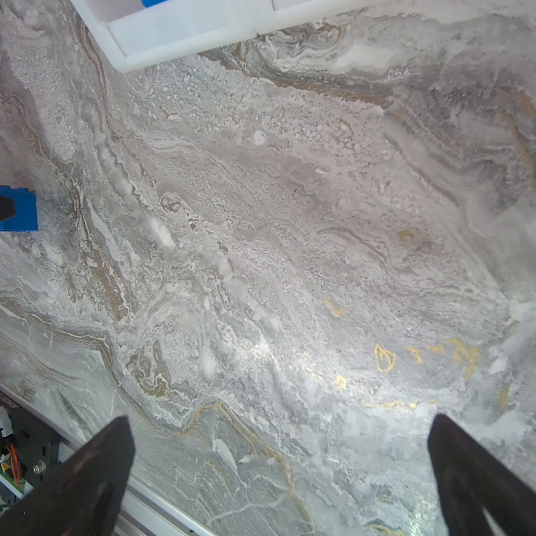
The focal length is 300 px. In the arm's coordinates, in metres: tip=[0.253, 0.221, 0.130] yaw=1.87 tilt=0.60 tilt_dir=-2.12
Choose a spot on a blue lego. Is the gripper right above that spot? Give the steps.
Blue lego: at (21, 222)
Spot straight below the gripper: (346, 335)
Error right in the image: about -0.338 m
Error up in the image: about 0.082 m
Image right, in the arm's axes = (cos(yaw), sin(yaw)) = (cos(1.87), sin(1.87)) = (-0.295, 0.956)
Image up, in the arm's axes = (-sin(yaw), cos(yaw)) = (-0.956, -0.295)
Move = error right * image right + error up * image up = -0.338 * (-0.295, 0.956) + 0.082 * (-0.956, -0.295) = (0.021, -0.347) m
New position = tip + move = (0.253, 0.221) + (0.021, -0.347) = (0.274, -0.126) m
Length of the move = sqrt(0.021^2 + (-0.347)^2) = 0.348 m
Lined up (within 0.02 m)? 0.348 >= 0.02, so no
